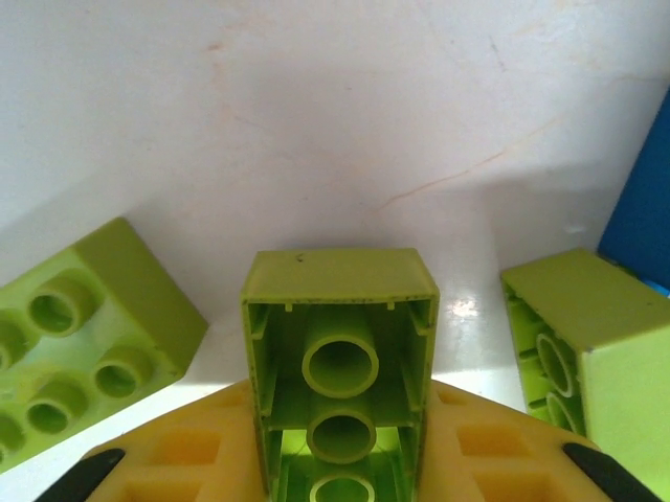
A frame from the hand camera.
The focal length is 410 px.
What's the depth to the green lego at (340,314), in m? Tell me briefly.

Close to 0.079 meters.

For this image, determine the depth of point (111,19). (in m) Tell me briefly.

Estimated at 0.073 meters.

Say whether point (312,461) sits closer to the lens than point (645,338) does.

No.

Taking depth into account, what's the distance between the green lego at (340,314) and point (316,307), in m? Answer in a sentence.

That's roughly 0.007 meters.

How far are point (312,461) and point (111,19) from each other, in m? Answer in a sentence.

They're about 0.101 meters apart.

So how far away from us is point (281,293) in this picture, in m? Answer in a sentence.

It's 0.072 meters away.

